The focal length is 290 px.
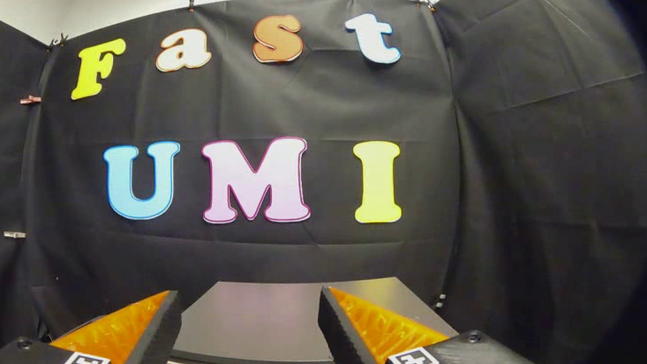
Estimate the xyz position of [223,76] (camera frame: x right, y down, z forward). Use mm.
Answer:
(-344, -445, 943)

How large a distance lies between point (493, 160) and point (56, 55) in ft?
6.698

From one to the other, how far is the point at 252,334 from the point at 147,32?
1.344 meters

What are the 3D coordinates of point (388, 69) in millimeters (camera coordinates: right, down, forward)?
(268, -473, 998)

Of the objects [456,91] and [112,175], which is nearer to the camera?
[112,175]

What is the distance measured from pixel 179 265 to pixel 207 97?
2.259 ft

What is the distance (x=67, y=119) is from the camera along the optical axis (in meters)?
0.847

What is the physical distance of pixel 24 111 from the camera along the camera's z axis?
2.440ft

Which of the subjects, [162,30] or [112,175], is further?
[162,30]

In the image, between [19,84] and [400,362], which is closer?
[400,362]

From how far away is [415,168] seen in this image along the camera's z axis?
38.08 inches

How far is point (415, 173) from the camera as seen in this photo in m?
0.965

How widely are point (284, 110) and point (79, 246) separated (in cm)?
99.4

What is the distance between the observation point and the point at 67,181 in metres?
0.821

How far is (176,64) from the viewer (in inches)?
36.71

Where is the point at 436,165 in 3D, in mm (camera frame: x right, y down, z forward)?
(408, -63, 978)

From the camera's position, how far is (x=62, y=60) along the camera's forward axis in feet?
2.867

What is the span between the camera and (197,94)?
925 millimetres

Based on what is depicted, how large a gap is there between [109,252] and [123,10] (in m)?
1.631

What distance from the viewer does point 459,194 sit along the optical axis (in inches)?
38.69

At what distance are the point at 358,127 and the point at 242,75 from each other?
0.465m
